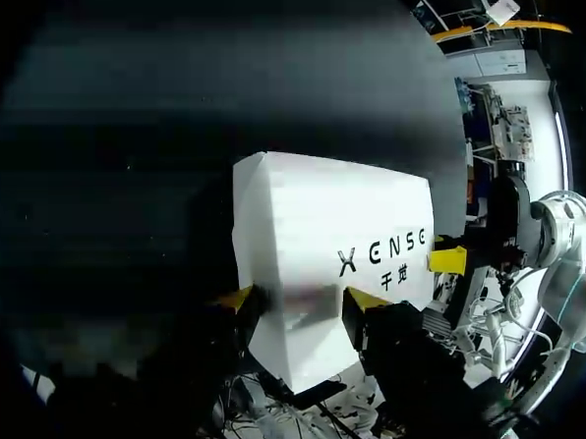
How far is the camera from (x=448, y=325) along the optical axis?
1244 millimetres

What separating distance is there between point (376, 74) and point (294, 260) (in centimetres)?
23.7

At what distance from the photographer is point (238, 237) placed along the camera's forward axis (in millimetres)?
121

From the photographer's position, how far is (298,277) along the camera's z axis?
3.69 inches

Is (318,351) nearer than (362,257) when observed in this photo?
Yes

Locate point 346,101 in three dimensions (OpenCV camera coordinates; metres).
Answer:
(0.050, -0.111, 0.168)

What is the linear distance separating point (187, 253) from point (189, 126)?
7.9 centimetres

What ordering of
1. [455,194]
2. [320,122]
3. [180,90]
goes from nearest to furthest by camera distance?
[180,90] < [320,122] < [455,194]

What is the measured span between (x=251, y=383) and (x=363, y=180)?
1.148 m

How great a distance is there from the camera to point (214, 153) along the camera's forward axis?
0.387ft

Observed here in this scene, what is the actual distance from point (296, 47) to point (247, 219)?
6.01 inches

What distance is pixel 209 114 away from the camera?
0.112m

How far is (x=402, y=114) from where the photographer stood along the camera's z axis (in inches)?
8.78

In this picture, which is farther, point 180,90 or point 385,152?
point 385,152

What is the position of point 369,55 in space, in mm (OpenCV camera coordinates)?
(91, -201, 182)

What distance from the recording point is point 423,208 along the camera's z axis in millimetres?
172

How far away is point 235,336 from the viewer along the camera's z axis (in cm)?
7.0

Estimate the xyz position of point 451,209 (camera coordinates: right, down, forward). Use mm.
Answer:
(358, -20, 370)

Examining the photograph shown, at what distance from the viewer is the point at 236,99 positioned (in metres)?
0.119

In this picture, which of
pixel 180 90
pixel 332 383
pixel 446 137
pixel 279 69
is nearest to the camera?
pixel 180 90

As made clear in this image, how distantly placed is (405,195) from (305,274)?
0.375 ft

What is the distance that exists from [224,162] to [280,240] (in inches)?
2.60

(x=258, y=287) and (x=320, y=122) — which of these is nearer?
(x=258, y=287)
